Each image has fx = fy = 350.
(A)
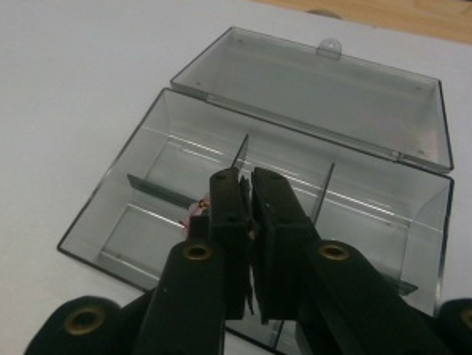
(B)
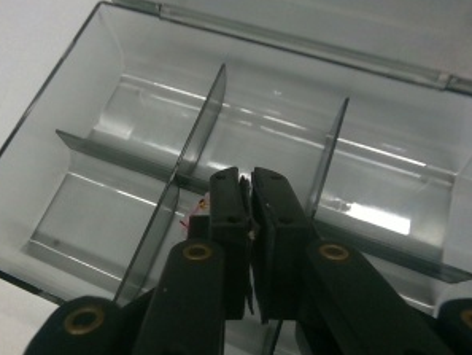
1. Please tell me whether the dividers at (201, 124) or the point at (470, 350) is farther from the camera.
That's the dividers at (201, 124).
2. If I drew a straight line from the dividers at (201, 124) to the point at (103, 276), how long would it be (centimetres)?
Somewhere around 8.1 cm.
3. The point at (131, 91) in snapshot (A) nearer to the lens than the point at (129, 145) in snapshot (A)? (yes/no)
no
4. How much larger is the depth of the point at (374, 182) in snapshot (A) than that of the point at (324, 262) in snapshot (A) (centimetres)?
Something like 15.7 cm.
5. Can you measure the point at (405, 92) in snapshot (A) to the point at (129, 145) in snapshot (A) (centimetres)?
The distance is about 22.2 cm.
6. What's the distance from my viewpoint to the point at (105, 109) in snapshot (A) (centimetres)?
Approximately 27.3 cm.
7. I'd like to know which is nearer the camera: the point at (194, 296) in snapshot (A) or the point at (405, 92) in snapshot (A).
I'd say the point at (194, 296) in snapshot (A).
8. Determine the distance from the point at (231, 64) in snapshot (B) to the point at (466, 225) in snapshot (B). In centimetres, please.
~12.3 cm
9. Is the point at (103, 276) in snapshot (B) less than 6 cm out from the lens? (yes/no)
no
